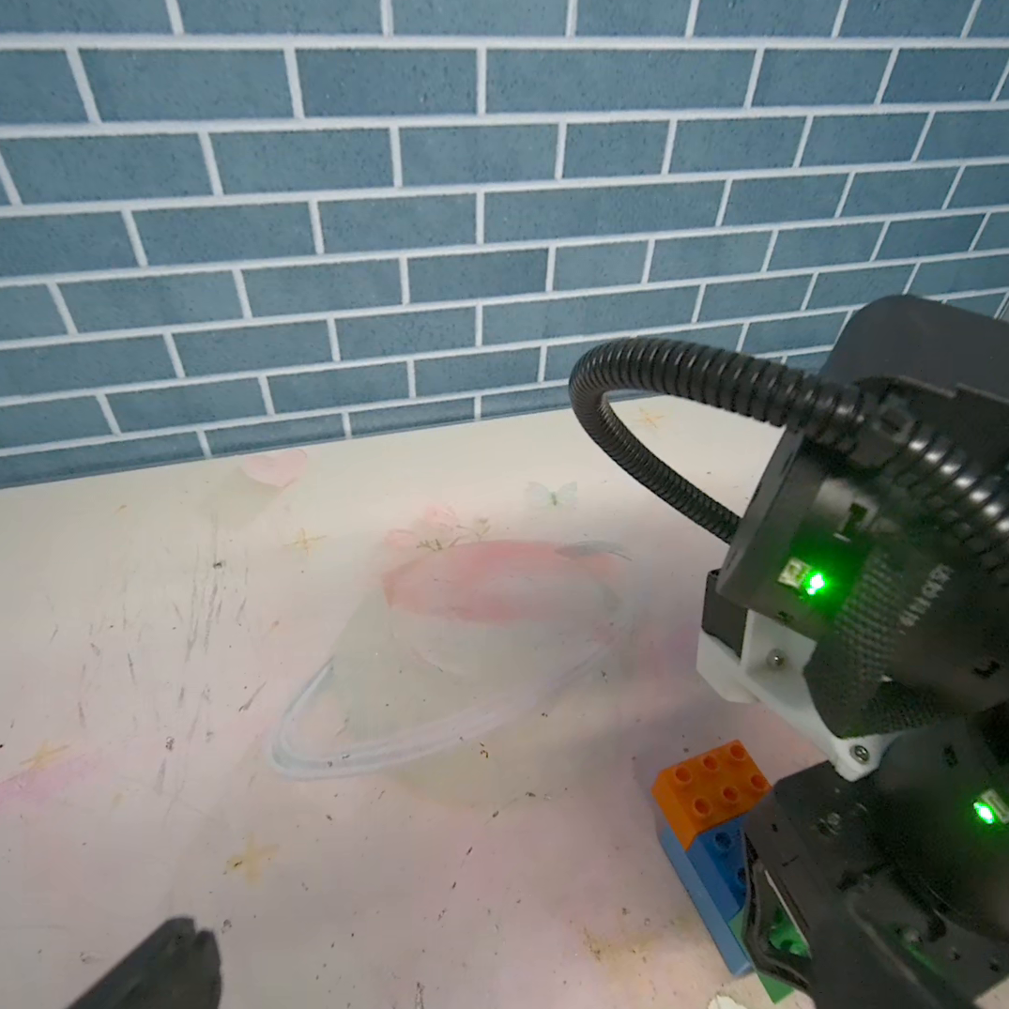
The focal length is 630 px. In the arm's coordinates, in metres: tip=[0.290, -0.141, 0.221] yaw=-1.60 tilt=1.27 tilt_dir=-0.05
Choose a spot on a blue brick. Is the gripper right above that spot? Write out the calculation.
Blue brick: at (714, 863)
Going straight down, the gripper lands: below the picture
Gap right in the picture ~ 0.098 m
Gap up in the picture ~ 0.078 m
Picture right, in the arm's axes = (cos(yaw), sin(yaw)) = (cos(-1.60), sin(-1.60)) = (-0.029, -1.000)
Picture up, in the arm's axes = (-sin(yaw), cos(yaw)) = (1.000, -0.029)
Move = gap right * picture right + gap up * picture up = 0.098 * (-0.029, -1.000) + 0.078 * (1.000, -0.029) = (0.075, -0.100) m
Target = tip + move = (0.290, -0.141) + (0.075, -0.100) = (0.365, -0.241) m
Distance to move = sqrt(0.075**2 + (-0.100)**2) = 0.125 m
Lined up (within 0.02 m)? 0.125 >= 0.02, so no
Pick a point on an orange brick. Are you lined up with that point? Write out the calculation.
Orange brick: at (711, 790)
Going straight down, the gripper lands: below the picture
Gap right in the picture ~ 0.104 m
Gap up in the picture ~ 0.108 m
Picture right, in the arm's axes = (cos(yaw), sin(yaw)) = (cos(-1.60), sin(-1.60)) = (-0.029, -1.000)
Picture up, in the arm's axes = (-sin(yaw), cos(yaw)) = (1.000, -0.029)
Move = gap right * picture right + gap up * picture up = 0.104 * (-0.029, -1.000) + 0.108 * (1.000, -0.029) = (0.105, -0.107) m
Target = tip + move = (0.290, -0.141) + (0.105, -0.107) = (0.395, -0.248) m
Distance to move = sqrt(0.105**2 + (-0.107)**2) = 0.150 m
Lined up (within 0.02 m)? 0.150 >= 0.02, so no
